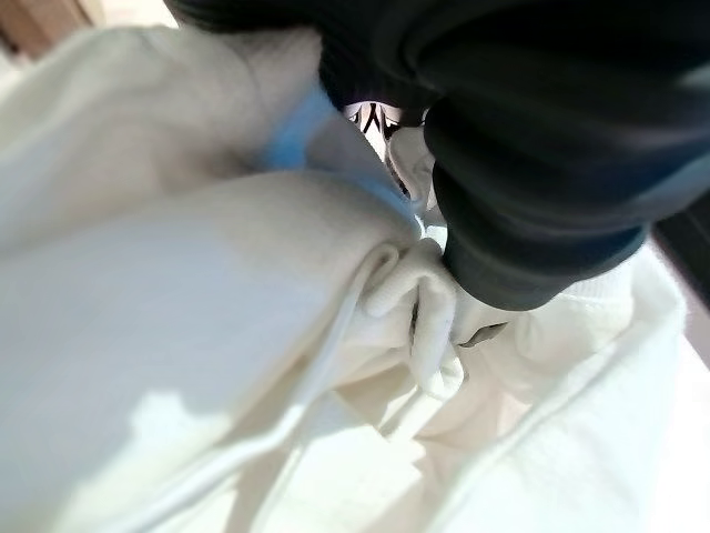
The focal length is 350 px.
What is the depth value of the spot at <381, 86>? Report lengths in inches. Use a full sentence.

The spot at <381, 86> has a depth from the camera of 2.7 in.

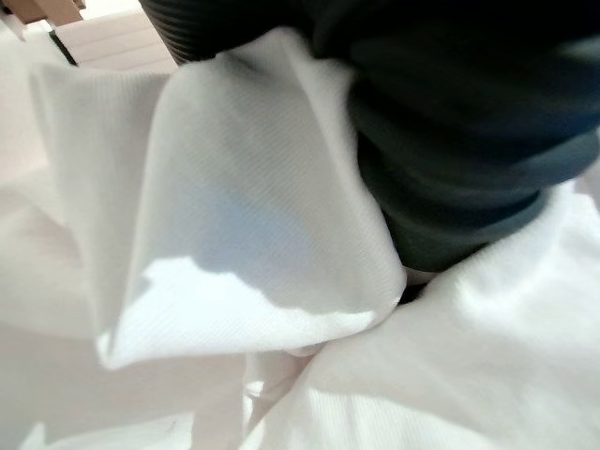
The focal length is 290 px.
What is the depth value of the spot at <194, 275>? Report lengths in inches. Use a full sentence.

The spot at <194, 275> has a depth from the camera of 2.5 in.

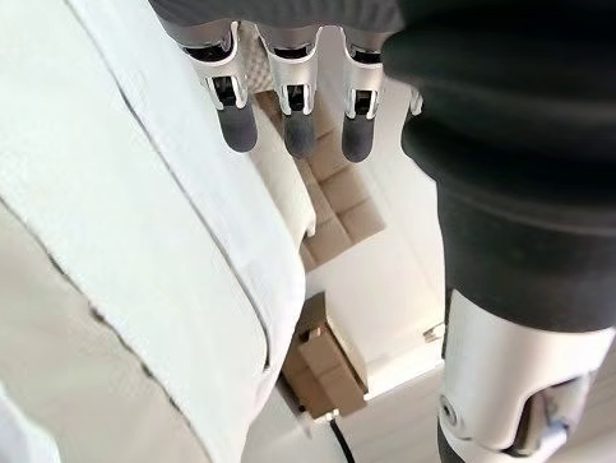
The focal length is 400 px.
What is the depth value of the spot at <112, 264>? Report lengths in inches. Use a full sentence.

The spot at <112, 264> has a depth from the camera of 18.4 in.

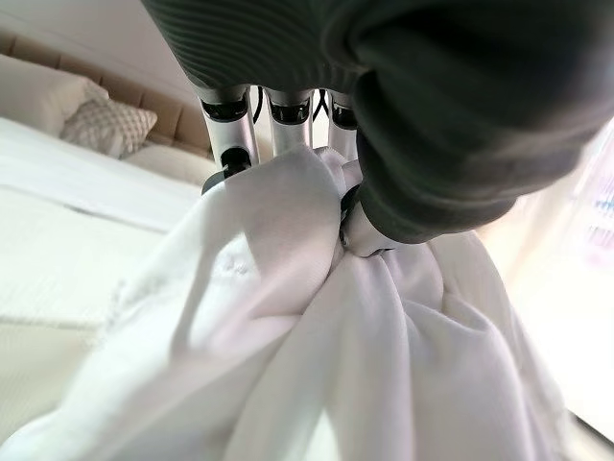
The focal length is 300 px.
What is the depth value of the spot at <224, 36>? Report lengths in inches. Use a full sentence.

The spot at <224, 36> has a depth from the camera of 2.5 in.

